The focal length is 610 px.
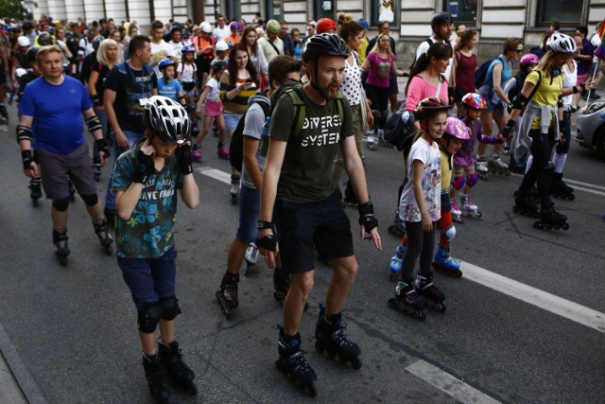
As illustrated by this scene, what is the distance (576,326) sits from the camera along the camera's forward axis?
173 inches

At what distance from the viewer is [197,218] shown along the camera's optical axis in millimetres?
7020

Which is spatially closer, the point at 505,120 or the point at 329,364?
the point at 329,364

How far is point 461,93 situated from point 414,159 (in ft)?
15.5

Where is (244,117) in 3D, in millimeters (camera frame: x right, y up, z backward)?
(-428, 619, -4457)

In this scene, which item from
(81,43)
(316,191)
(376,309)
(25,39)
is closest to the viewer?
(316,191)

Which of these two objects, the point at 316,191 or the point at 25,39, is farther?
the point at 25,39

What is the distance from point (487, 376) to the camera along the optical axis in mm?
3820

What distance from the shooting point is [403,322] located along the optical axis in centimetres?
453

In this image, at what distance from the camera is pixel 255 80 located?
746cm

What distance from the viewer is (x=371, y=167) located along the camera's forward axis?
8969 mm

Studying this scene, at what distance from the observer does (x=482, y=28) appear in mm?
18828

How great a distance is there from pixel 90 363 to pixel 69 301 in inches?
43.3

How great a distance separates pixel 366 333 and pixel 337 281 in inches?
31.0

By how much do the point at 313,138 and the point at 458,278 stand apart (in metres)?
2.41

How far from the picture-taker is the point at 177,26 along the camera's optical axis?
1475cm

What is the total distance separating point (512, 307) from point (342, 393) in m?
1.76

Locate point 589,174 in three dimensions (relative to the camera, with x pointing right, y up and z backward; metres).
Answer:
(3.99, 0.38, -8.42)

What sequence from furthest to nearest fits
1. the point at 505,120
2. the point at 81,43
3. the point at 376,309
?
the point at 81,43
the point at 505,120
the point at 376,309

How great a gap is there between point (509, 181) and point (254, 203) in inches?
184

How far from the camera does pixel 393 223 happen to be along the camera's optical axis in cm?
645

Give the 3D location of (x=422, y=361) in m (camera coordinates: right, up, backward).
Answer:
(0.79, -1.05, -4.00)

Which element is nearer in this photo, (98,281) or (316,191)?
(316,191)
